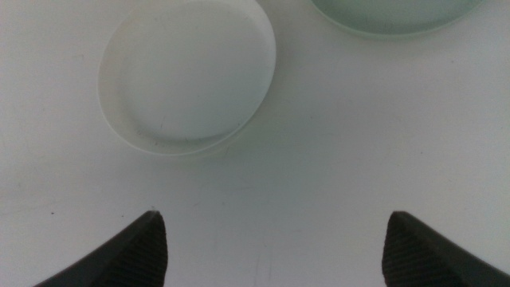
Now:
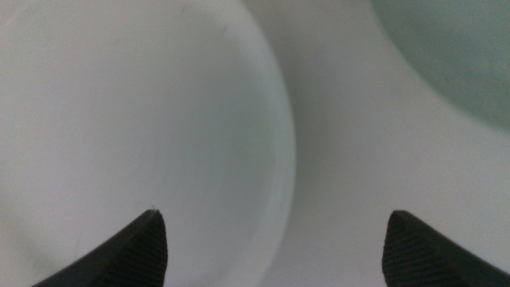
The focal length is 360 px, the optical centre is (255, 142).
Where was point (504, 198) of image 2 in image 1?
[389, 79]
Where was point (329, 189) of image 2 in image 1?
[302, 83]
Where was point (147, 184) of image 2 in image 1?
[207, 89]
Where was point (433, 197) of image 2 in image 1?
[354, 82]
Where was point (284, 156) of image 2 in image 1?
[280, 70]
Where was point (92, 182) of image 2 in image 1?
[178, 87]
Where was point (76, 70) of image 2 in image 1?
[179, 38]
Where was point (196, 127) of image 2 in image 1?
[235, 60]
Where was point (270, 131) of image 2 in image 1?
[273, 60]
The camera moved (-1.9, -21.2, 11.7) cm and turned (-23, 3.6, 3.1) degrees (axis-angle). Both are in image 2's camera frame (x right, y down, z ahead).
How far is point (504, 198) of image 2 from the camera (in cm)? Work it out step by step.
Same point in image 1: (389, 79)
Lens distortion: small
Corrected for the turn = (389, 79) rotated by (23, -3.6, -3.1) degrees = (376, -96)
Shift in y = -96 - 198 = -294 px
Pixels from centre = -96 - 142 = -238 px
Depth = (focal length · move down - pixels from centre · move ahead) / shift = (360 · (-21.2) - (-238) · 11.7) / (-294) = (-7632 - (-2784.6)) / (-294) = -4847.4 / (-294) = 16.5 cm
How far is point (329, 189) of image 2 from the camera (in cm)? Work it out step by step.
Same point in image 1: (302, 83)
Lens distortion: small
Corrected for the turn = (302, 83) rotated by (23, -3.6, -3.1) degrees = (277, -87)
Shift in y = -87 - 189 = -276 px
Pixels from centre = -87 - 142 = -229 px
Depth = (focal length · move down - pixels from centre · move ahead) / shift = (360 · (-21.2) - (-229) · 11.7) / (-276) = (-7632 - (-2679.3)) / (-276) = -4952.7 / (-276) = 17.9 cm
